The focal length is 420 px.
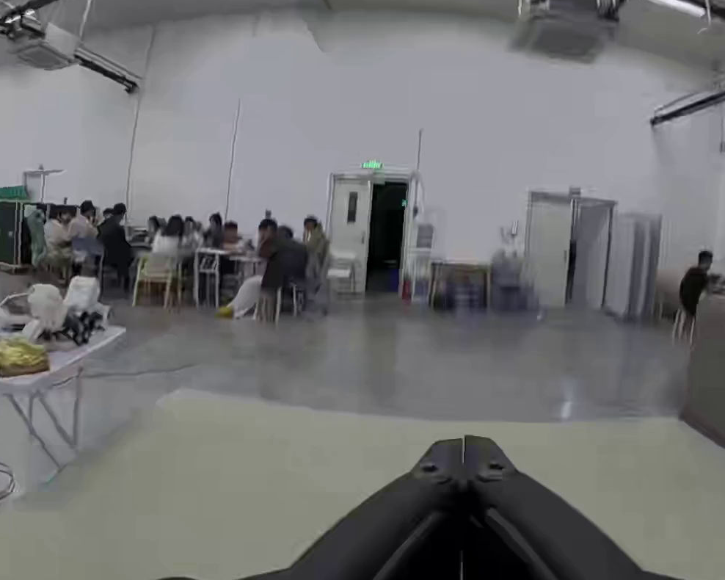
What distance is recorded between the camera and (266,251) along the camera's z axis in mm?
4753

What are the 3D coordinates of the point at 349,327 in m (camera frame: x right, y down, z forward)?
(-0.156, 0.433, 4.914)

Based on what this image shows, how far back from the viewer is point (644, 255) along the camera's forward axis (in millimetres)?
5492

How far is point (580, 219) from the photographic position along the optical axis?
22.624 ft

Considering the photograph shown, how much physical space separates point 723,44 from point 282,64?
8199 millimetres

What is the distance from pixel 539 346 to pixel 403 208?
3705mm

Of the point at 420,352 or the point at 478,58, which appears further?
the point at 478,58

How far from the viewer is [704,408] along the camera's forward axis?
110.4cm

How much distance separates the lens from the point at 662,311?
5.79m

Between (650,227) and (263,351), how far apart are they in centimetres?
583.0

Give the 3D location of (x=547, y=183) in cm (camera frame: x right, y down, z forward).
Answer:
(313.1, -182.7, 651.0)

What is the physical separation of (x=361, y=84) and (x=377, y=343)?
4.79 meters

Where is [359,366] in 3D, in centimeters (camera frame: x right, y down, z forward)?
(-3.9, 64.8, 352.7)

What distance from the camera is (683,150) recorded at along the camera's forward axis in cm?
592.7

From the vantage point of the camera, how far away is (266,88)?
22.957 ft

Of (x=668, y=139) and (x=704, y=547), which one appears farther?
(x=668, y=139)

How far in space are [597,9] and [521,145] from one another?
3.71 m

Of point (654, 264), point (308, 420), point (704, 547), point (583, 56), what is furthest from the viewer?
point (654, 264)

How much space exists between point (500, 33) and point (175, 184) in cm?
663.4

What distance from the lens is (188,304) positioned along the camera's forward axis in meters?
5.38

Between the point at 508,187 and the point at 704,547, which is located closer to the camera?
the point at 704,547

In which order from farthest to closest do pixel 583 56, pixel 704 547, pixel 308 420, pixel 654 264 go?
pixel 654 264
pixel 583 56
pixel 308 420
pixel 704 547

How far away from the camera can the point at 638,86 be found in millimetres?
5943
